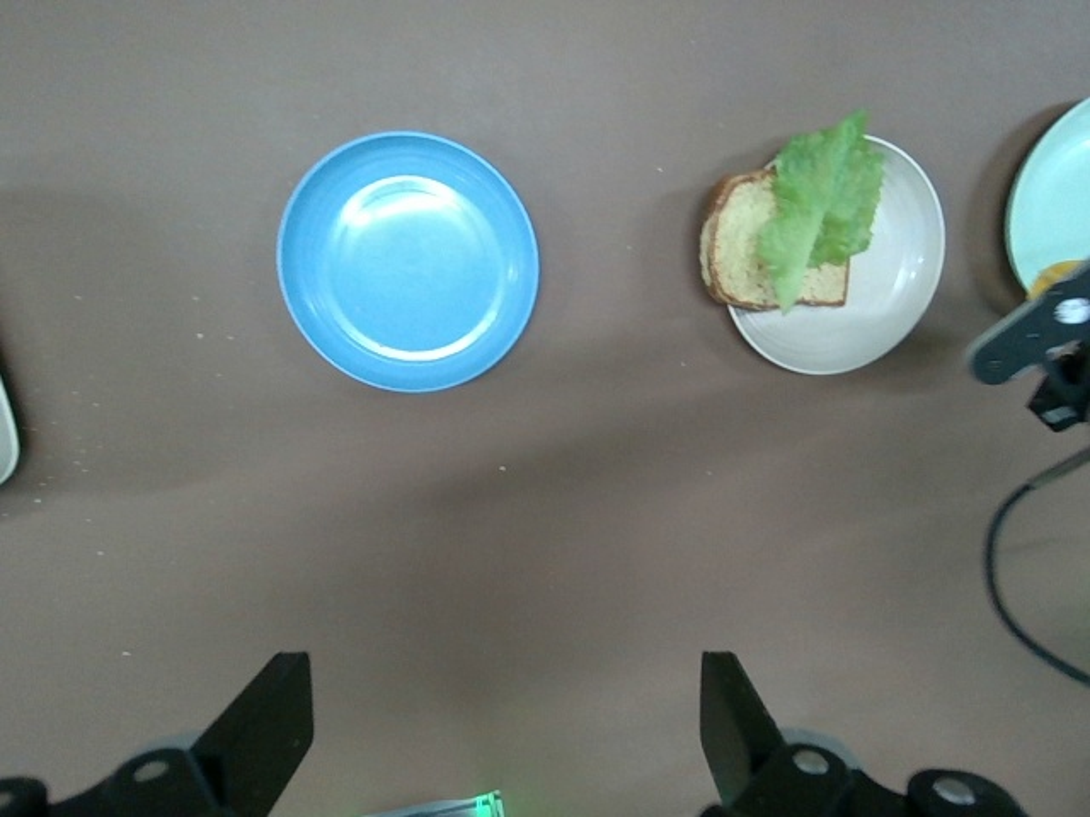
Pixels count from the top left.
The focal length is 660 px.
Q1. I'd like to know the width of the blue plate @ (406, 251).
A1. 7.8 inches

